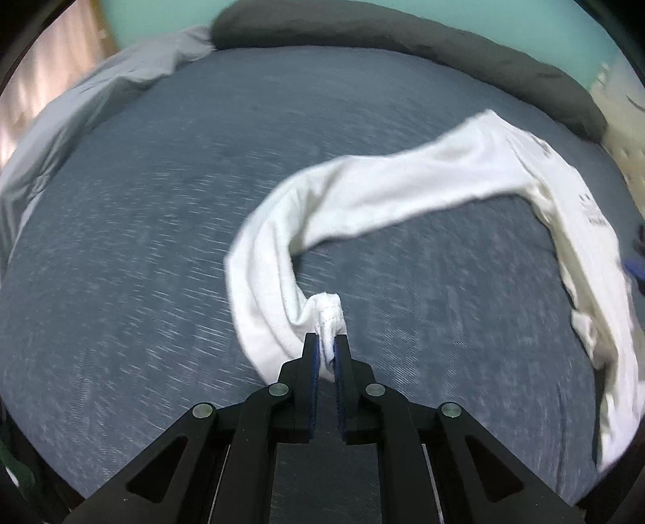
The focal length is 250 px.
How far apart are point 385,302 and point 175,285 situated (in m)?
0.164

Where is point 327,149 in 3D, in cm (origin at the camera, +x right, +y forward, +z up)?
(0.4, 26.5, 14.4)

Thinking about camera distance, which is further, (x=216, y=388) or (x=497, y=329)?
(x=497, y=329)

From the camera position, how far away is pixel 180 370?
0.450 ft

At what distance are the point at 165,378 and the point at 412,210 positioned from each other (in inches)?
9.73

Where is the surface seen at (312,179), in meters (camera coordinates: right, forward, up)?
(-0.010, 0.209, 0.083)

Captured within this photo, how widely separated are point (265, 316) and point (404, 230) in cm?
14.5

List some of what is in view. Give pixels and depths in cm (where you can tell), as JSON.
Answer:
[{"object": "dark blue woven bedcover", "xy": [141, 262], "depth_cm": 17.5}, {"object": "white sleeve", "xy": [363, 201], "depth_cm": 20.7}, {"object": "pale grey sheet", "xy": [81, 105]}]

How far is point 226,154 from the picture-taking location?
0.835ft

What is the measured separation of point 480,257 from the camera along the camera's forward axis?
0.686 feet

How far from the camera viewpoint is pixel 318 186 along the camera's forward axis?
206 millimetres

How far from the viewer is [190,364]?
0.140 meters

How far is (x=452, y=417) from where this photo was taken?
0.197 ft

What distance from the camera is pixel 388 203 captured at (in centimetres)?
21.3

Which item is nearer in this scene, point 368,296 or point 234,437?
point 234,437

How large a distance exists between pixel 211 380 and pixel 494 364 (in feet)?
0.724

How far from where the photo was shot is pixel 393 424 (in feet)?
0.197

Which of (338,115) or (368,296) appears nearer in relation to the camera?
(368,296)
